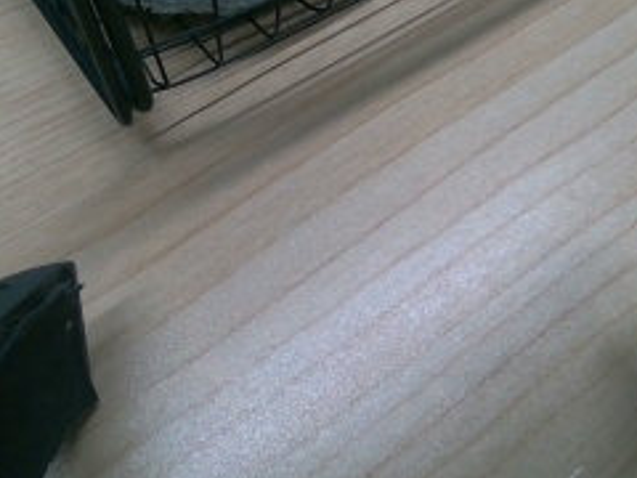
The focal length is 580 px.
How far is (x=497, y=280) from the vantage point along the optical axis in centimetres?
10.7

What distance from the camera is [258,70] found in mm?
131

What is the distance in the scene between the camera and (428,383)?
0.098m

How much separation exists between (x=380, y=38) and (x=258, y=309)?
0.235 feet

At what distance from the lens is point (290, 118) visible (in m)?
0.125

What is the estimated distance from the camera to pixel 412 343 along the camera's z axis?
0.334 ft

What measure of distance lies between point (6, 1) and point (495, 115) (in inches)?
4.77

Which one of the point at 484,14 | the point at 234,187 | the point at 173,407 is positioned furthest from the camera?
the point at 484,14

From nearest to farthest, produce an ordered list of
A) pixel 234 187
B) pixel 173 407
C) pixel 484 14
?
pixel 173 407
pixel 234 187
pixel 484 14

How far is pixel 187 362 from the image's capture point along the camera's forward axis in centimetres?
10.0

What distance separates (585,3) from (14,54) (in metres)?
0.136

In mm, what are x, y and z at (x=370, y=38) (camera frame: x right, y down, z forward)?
(12, -47, 135)

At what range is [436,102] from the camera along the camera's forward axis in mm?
127

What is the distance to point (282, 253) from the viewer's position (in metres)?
0.110

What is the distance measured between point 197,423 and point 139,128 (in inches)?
2.52

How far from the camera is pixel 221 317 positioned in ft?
0.341

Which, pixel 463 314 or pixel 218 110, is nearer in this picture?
pixel 463 314

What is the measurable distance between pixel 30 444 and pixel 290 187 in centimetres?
6.6

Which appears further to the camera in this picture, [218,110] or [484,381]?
[218,110]

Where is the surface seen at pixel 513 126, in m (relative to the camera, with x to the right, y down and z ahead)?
(0.041, -0.024, 0.124)

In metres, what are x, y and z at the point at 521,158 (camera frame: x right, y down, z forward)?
(0.042, -0.017, 0.120)

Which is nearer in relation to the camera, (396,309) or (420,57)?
(396,309)

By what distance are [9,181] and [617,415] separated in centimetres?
12.3
